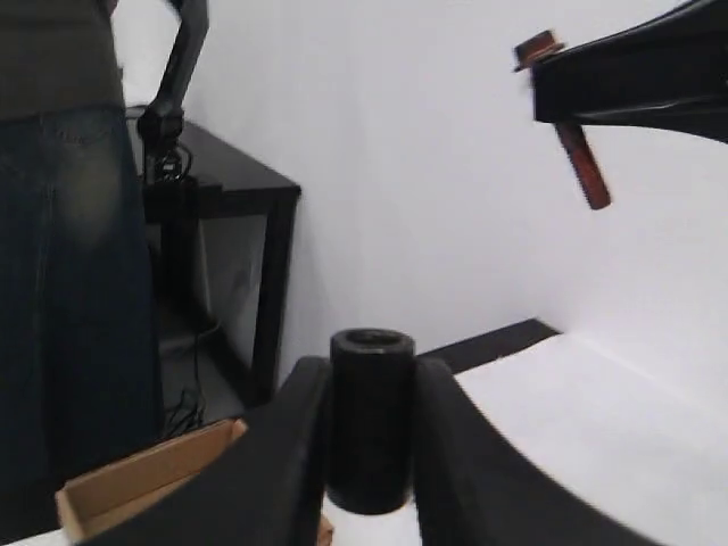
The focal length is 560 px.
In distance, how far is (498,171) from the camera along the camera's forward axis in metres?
0.933

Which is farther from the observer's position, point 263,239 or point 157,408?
point 263,239

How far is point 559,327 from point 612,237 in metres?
0.169

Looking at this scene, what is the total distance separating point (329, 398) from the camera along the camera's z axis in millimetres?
107

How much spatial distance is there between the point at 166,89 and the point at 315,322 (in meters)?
0.669

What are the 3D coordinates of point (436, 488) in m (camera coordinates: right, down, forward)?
(0.011, 0.038, 0.088)

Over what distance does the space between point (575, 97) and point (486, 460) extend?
0.554ft

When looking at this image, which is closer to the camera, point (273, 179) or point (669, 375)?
point (669, 375)

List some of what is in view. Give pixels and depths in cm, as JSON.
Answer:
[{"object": "black sleeve", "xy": [371, 438], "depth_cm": 10.8}]

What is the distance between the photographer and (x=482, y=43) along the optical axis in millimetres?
918

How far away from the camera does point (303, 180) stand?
143.2 centimetres

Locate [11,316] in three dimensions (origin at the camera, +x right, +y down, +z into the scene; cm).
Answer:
(-56.7, 11.0, 91.1)

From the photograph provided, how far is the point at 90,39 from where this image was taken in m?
0.874

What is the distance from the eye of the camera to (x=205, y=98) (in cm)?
187.1

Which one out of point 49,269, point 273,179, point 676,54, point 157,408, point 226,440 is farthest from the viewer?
point 273,179

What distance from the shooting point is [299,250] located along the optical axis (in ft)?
4.887

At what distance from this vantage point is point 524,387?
28.13 inches

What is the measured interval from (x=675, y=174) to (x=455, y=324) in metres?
0.474
